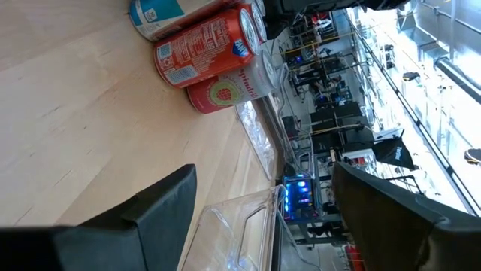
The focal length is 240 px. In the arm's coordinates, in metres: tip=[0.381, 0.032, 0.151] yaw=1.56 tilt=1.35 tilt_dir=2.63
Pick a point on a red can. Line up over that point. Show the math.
Red can: at (216, 46)
Going straight down, the gripper lands at: (46, 221)
Gap right in the picture ~ 0.032 m
Gap up in the picture ~ 0.184 m
Picture right, in the arm's axes = (cos(yaw), sin(yaw)) = (cos(1.56), sin(1.56)) = (0.011, 1.000)
Picture up, in the arm's axes = (-sin(yaw), cos(yaw)) = (-1.000, 0.011)
Move = gap right * picture right + gap up * picture up = 0.032 * (0.011, 1.000) + 0.184 * (-1.000, 0.011) = (-0.184, 0.034) m
New position = tip + move = (0.381, 0.032) + (-0.184, 0.034) = (0.197, 0.066) m
Length of the move = sqrt((-0.184)**2 + 0.034**2) = 0.187 m
Lined up before the move (within 0.02 m)? 0.187 >= 0.02, so no
